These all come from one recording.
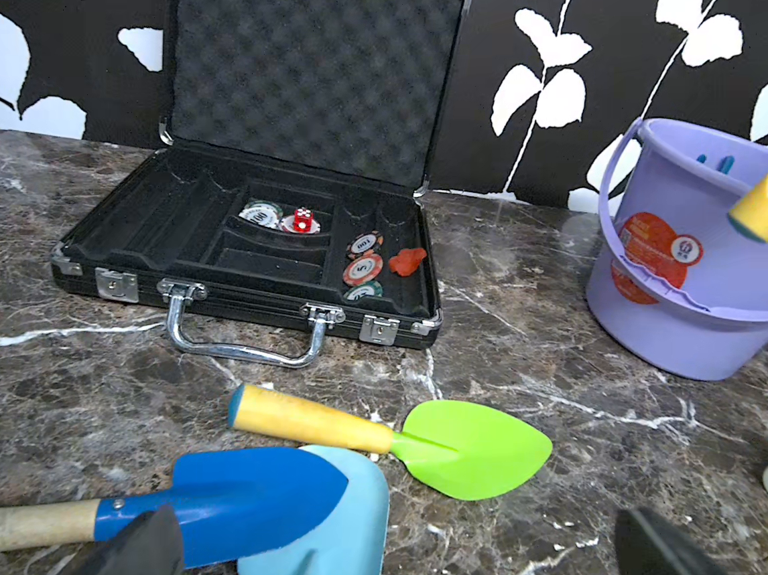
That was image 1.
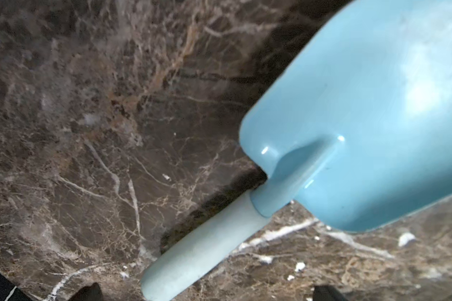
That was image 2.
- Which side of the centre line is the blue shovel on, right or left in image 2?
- Right
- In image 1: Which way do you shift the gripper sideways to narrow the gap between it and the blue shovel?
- Left
